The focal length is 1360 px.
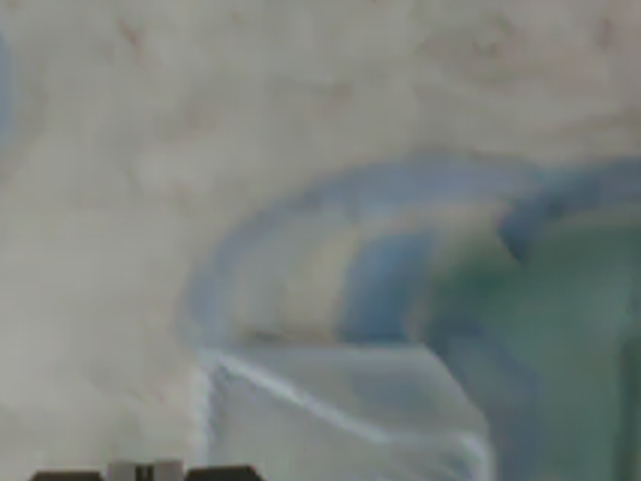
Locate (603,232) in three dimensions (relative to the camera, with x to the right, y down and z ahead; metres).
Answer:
(0.071, -0.002, 0.357)

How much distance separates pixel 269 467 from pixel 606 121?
122 millimetres

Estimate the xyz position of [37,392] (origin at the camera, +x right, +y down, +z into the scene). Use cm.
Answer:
(-7.2, 3.9, 34.4)

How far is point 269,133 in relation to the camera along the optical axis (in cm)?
34.1

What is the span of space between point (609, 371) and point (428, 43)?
9.6 cm

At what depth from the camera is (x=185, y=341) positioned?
0.347m

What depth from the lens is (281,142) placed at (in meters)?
0.342

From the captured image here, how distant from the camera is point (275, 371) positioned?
0.349 m

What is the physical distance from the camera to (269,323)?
349 millimetres

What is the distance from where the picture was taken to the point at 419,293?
353mm

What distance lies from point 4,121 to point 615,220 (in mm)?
156

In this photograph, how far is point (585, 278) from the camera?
0.358m

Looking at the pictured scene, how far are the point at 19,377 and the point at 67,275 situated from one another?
0.029m

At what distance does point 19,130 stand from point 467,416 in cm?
12.8

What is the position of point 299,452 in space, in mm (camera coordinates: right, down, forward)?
(-6, 53, 350)

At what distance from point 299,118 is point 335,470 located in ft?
0.287

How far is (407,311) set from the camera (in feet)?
1.160

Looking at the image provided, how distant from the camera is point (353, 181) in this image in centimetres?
34.6
